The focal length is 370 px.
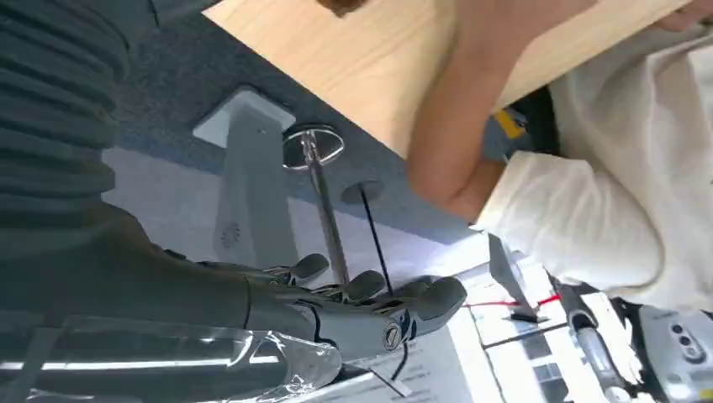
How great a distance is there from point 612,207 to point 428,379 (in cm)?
506.1

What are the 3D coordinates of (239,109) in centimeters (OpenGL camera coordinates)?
(-43.3, 34.8, -133.2)

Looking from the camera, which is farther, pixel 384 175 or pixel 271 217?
pixel 384 175

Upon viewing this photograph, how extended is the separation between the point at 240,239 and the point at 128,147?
0.676 metres

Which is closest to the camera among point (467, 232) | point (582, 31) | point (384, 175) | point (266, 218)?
point (582, 31)

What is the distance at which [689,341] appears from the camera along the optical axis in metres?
1.256

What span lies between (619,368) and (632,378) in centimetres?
5.8

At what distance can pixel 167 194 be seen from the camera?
1749 millimetres

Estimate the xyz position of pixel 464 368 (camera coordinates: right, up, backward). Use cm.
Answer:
(150.6, -230.8, -507.5)

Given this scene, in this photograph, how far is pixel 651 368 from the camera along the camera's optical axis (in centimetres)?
133.1

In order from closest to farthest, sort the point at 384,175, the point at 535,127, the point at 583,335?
the point at 535,127 < the point at 583,335 < the point at 384,175

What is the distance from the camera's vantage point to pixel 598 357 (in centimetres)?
146.4

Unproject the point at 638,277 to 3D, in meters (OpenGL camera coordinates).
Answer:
(0.355, -0.093, -0.454)

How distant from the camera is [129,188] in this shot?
1.629m

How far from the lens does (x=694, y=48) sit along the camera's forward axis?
1.684 ft

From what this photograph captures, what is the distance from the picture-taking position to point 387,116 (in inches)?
17.94

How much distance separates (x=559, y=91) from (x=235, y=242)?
0.964 meters

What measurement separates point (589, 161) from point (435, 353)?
5.061 m

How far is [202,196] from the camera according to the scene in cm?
185.2

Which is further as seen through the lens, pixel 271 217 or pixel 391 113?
pixel 271 217

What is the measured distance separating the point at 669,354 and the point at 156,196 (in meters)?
2.205

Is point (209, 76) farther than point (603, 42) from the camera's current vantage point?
Yes

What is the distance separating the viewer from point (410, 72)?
0.399m
